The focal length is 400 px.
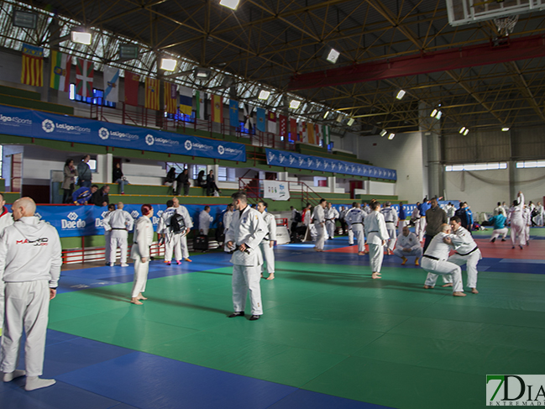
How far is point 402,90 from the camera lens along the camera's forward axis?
2470cm

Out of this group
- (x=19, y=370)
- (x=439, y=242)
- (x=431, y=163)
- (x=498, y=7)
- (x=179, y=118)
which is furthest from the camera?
(x=431, y=163)

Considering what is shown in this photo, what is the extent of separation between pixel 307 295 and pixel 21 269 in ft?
18.6

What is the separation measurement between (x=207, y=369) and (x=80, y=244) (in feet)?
35.8

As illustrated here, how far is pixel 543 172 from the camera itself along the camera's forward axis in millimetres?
38406

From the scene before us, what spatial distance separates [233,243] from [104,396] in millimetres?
3363

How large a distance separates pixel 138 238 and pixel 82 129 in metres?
11.4

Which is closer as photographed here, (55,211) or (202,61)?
(55,211)

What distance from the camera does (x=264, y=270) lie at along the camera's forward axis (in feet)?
39.5

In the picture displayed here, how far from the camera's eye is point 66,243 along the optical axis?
13213 millimetres

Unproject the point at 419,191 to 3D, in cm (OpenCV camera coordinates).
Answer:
(1471, -126, 4091)

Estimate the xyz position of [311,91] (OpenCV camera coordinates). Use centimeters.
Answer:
(319, -915, 3285)

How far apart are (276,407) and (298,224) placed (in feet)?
61.3

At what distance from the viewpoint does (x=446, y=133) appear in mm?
42850

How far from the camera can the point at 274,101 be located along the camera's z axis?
32.7 meters

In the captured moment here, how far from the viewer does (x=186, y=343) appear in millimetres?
5462

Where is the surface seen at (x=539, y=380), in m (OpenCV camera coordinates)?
(2.69, 1.77, 4.16)

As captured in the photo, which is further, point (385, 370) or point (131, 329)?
point (131, 329)

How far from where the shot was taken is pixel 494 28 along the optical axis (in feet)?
58.6

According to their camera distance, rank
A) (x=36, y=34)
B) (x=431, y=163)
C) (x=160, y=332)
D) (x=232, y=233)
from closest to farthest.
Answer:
(x=160, y=332)
(x=232, y=233)
(x=36, y=34)
(x=431, y=163)

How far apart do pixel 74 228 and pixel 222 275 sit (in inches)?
228

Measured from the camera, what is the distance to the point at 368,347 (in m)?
5.21

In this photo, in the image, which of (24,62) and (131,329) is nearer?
(131,329)
